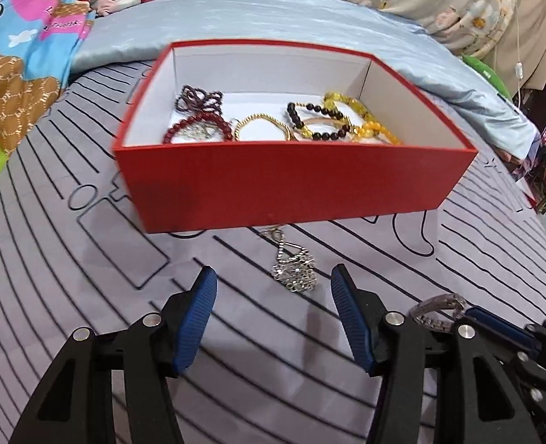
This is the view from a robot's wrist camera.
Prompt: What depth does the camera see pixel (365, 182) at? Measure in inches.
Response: Its depth is about 5.5 in.

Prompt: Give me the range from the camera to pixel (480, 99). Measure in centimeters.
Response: About 37.3 cm from the camera.

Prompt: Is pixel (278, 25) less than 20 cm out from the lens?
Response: nope

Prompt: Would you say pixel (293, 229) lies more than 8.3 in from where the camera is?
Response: nope

